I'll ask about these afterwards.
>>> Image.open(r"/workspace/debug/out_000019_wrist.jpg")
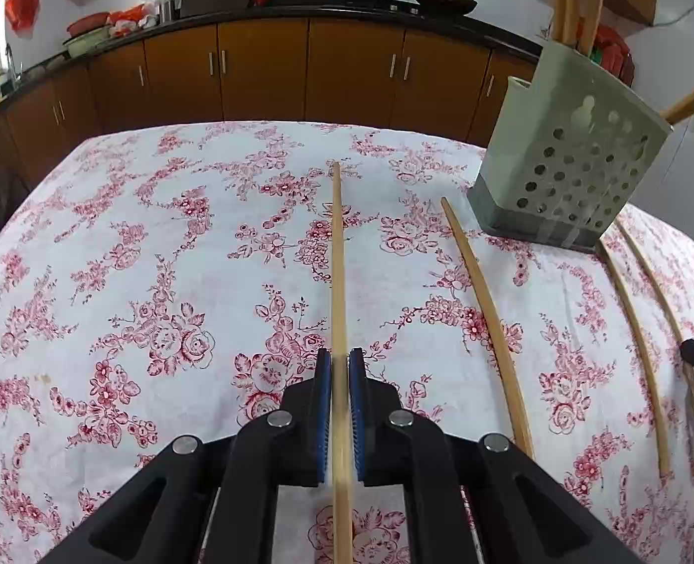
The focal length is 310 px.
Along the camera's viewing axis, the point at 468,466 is 0.067 metres out.
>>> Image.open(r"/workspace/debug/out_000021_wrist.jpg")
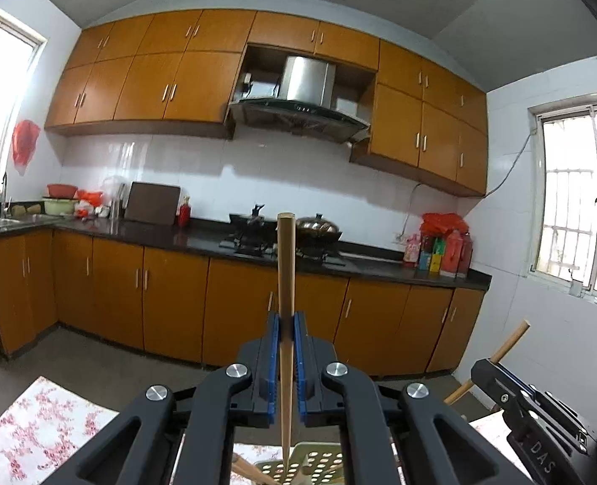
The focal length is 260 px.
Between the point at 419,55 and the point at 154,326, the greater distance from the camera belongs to the point at 419,55.
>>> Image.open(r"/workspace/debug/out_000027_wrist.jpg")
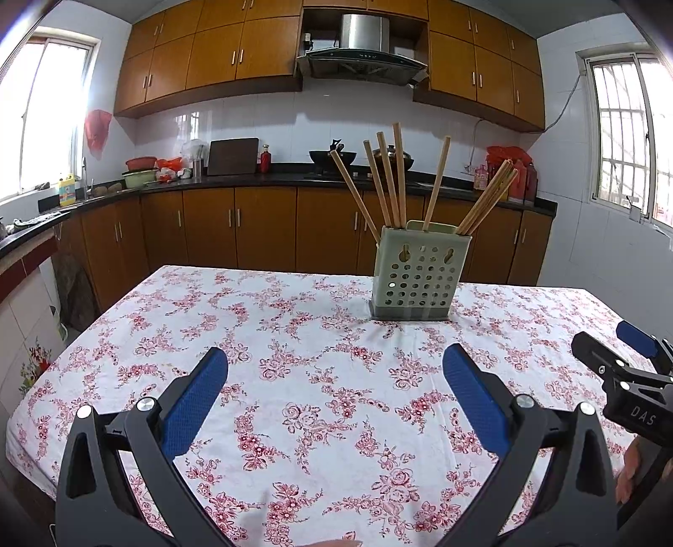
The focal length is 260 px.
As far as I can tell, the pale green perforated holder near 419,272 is 0.357 metres from the camera.
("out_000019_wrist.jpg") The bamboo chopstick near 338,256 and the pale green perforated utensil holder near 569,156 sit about 0.164 metres from each other.
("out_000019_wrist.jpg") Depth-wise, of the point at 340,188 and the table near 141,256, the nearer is the table near 141,256.
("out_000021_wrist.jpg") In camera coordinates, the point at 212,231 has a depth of 1.754 metres.
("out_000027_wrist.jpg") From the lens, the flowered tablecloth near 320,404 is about 0.234 metres away.
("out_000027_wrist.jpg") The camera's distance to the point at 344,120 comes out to 1.751 metres.
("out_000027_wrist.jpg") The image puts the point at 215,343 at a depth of 0.301 metres.
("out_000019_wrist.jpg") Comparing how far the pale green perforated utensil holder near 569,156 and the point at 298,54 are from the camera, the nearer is the pale green perforated utensil holder near 569,156.
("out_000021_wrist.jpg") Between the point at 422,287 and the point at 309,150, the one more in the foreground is the point at 422,287.
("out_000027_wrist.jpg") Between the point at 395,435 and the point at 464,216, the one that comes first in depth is the point at 395,435.
